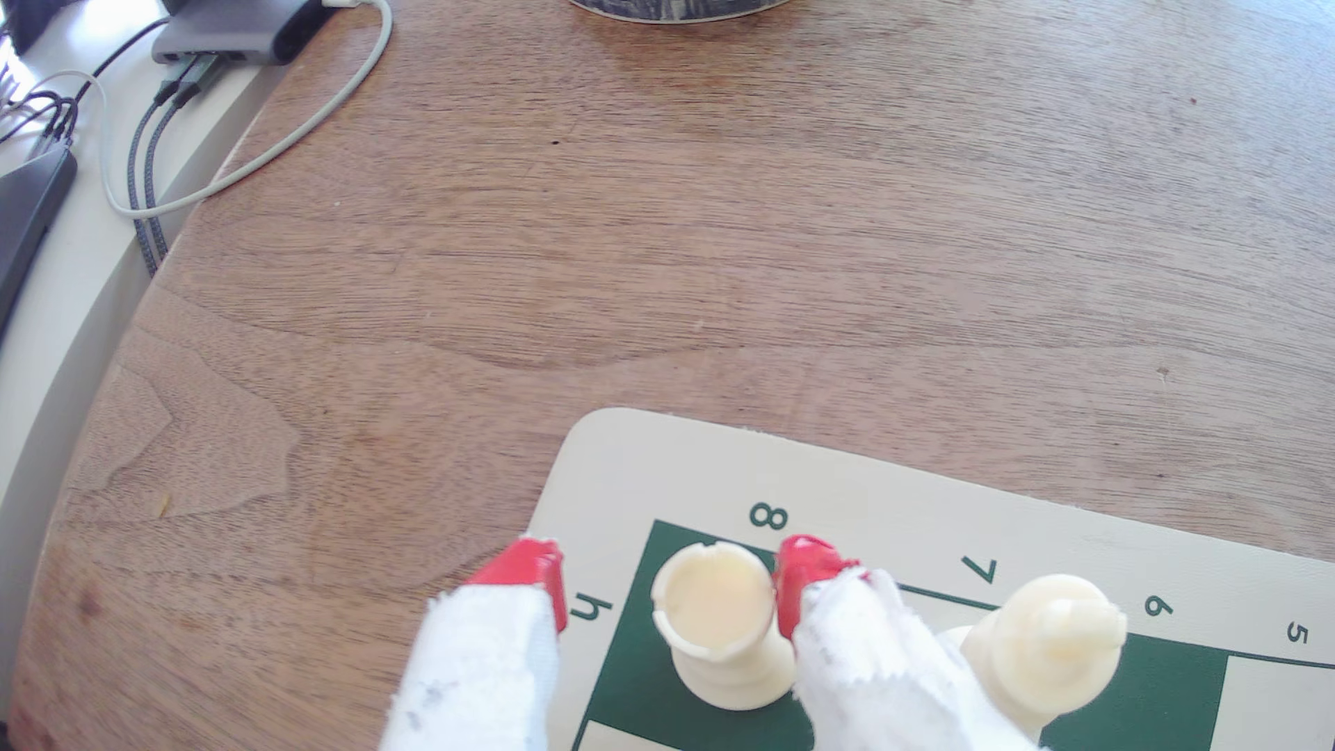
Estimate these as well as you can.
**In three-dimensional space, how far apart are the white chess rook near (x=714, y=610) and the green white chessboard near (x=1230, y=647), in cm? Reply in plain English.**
That's roughly 10.0 centimetres.

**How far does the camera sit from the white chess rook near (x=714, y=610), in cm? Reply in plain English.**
It's about 11.3 centimetres away.

